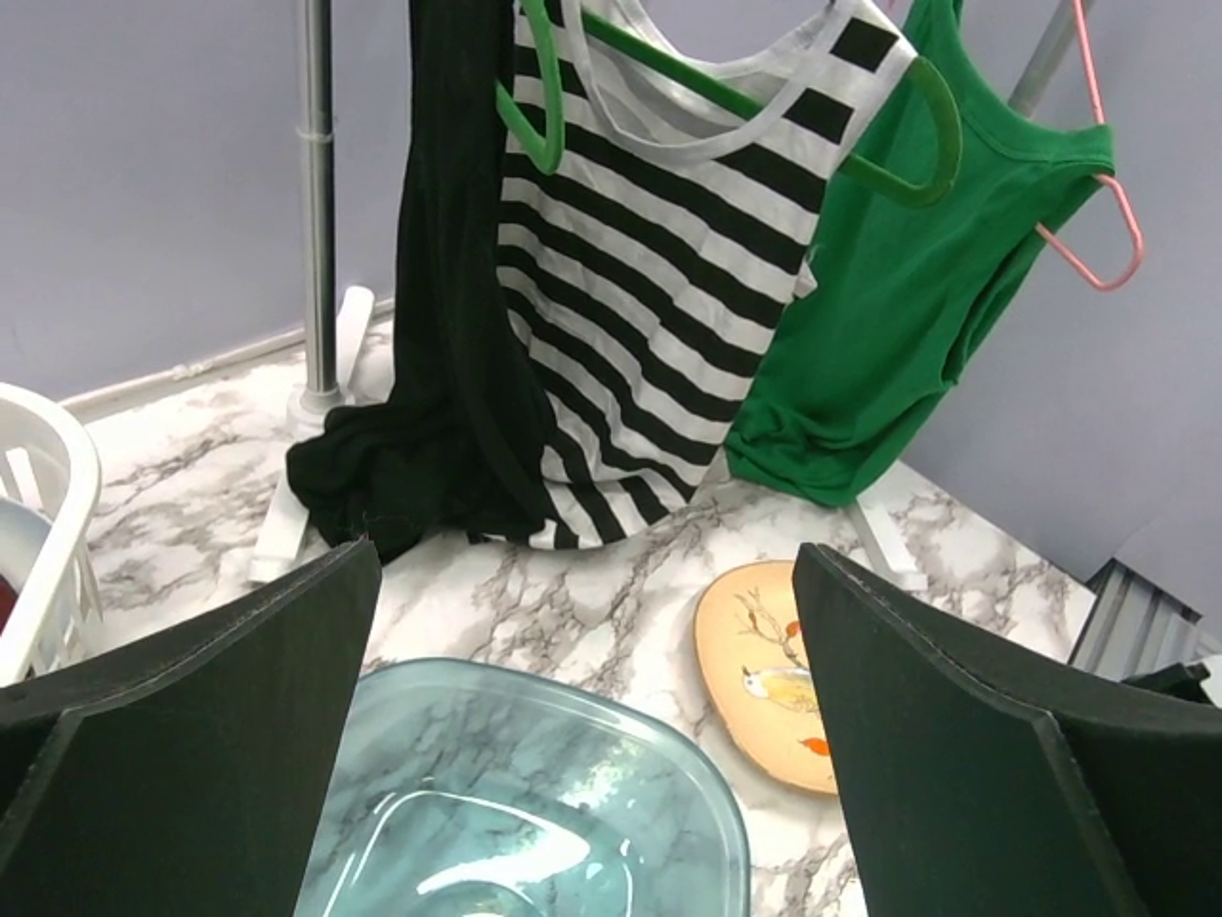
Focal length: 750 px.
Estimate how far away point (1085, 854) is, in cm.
6.1
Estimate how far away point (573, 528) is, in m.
0.591
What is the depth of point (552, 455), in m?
0.624
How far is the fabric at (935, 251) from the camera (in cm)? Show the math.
True size ~ 36.3 cm
Endpoints: (819, 501), (1005, 103)
Size in the image = sqrt((1005 - 819)**2 + (501 - 103)**2) = 439 px
Distance from the camera = focal length * true size / size in the image = 750 * 36.3 / 439 = 62.0 cm
